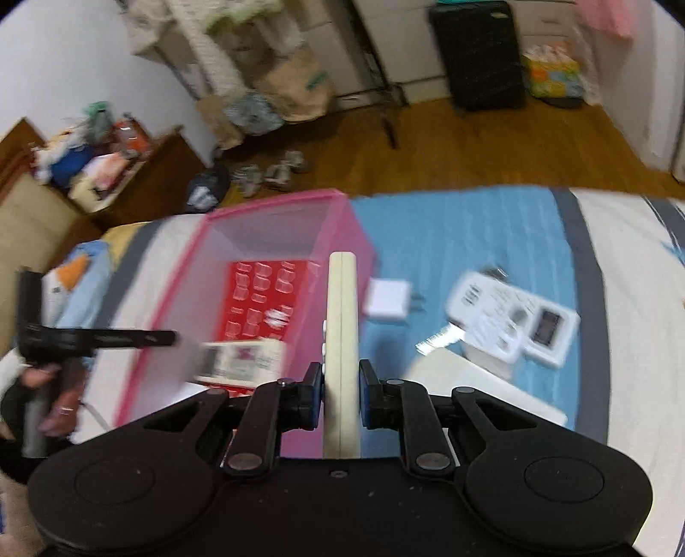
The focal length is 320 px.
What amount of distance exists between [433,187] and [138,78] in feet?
4.866

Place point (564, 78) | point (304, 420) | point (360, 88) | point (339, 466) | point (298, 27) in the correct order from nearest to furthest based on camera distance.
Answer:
point (339, 466) → point (304, 420) → point (564, 78) → point (298, 27) → point (360, 88)

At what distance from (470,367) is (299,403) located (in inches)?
8.03

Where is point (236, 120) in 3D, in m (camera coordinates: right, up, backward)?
(-0.487, 0.866, -1.320)

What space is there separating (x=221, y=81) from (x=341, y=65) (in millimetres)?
681

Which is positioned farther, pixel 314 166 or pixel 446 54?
pixel 314 166

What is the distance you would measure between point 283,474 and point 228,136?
5.686 feet

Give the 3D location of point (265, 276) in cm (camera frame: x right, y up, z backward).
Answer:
(-9.1, 2.9, -39.9)

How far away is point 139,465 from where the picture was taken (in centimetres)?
4.9

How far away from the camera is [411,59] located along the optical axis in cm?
114.8

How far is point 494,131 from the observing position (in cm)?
105.1

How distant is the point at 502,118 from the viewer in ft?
3.529

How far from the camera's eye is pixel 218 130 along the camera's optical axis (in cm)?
142.1

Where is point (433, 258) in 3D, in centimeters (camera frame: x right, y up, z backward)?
(10.9, 4.7, -34.8)

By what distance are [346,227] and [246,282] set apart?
0.178 meters

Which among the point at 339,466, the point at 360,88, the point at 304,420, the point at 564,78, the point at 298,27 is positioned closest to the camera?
the point at 339,466

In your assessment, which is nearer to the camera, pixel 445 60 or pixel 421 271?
pixel 421 271

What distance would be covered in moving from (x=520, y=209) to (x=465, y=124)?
3.515ft

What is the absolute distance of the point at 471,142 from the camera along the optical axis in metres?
1.064

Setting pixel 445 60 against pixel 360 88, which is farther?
pixel 360 88

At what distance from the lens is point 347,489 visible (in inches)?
2.02

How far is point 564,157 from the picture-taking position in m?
0.860

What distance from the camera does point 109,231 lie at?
91.2cm
